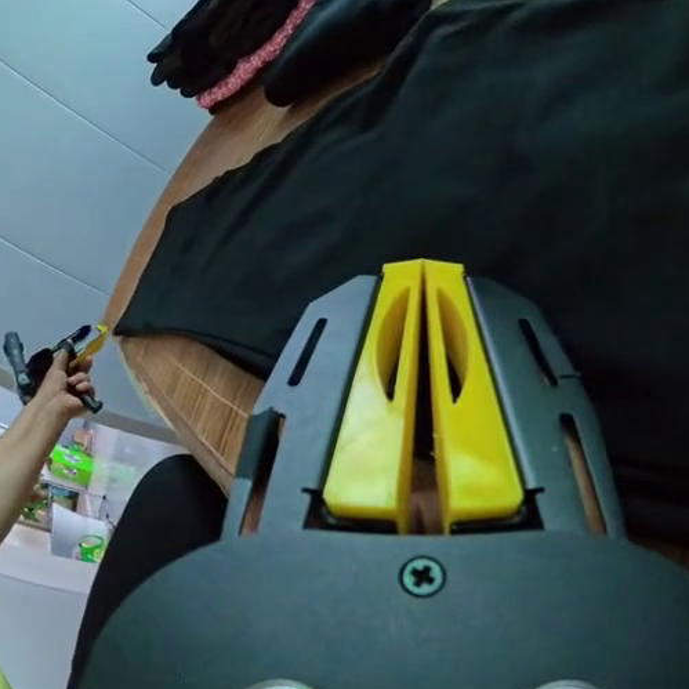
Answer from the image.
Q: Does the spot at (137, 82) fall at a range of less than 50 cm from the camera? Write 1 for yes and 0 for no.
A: 0
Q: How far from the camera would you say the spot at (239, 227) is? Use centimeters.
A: Its depth is about 37.1 cm.
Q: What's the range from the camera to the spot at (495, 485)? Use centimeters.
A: I'd estimate 6.2 cm.
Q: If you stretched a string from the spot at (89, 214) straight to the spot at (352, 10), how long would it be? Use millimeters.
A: About 1406 mm apart.
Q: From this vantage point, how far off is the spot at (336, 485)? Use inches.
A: Maybe 2.7 in.
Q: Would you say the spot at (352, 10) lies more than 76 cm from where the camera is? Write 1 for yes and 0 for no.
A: 0
